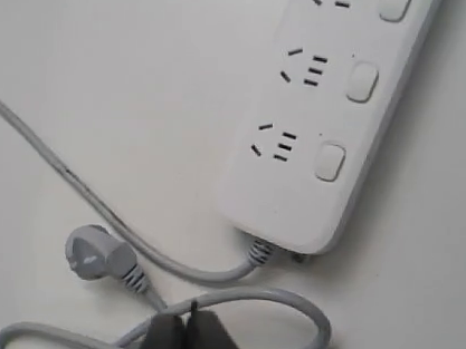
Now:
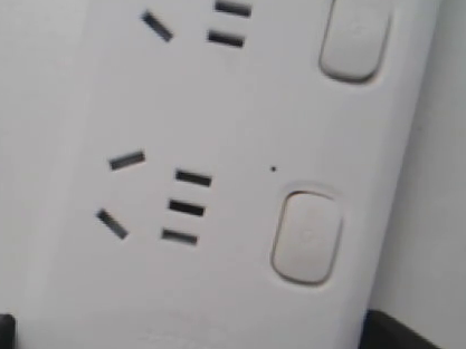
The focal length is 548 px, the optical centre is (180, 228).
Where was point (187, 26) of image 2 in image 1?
[297, 76]
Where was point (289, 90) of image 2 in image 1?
[335, 102]
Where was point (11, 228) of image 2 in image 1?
[225, 160]
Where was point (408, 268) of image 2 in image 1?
[408, 189]
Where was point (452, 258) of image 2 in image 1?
[432, 185]
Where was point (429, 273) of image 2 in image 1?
[419, 192]
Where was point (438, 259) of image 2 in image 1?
[424, 185]
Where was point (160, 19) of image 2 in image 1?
[287, 74]
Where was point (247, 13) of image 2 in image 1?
[322, 71]
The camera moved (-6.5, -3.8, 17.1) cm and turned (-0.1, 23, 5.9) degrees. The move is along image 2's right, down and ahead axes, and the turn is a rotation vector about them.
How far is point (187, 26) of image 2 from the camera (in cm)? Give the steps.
In image 1: (297, 76)
Lens distortion: small
With the camera's turn undone = (297, 76) rotated by (0.1, -23, -5.9) degrees = (58, 75)
Disparity in x = 58 − 187 = -129 px
Pixels from centre = 58 − 180 = -122 px
Depth = (focal length × move right − pixels from centre × move ahead) / disparity = (548 × (-6.5) − (-122) × 17.1) / (-129) = (-3562 − (-2086.2)) / (-129) = -1475.8 / (-129) = 11.4 cm
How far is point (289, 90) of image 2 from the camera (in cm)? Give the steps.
In image 1: (335, 102)
Lens distortion: small
With the camera's turn undone = (335, 102) rotated by (0.1, -23, -5.9) degrees = (98, 101)
Disparity in x = 98 − 289 = -191 px
Pixels from centre = 98 − 180 = -82 px
Depth = (focal length × move right − pixels from centre × move ahead) / disparity = (548 × (-6.5) − (-82) × 17.1) / (-191) = (-3562 − (-1402.2)) / (-191) = -2159.8 / (-191) = 11.3 cm
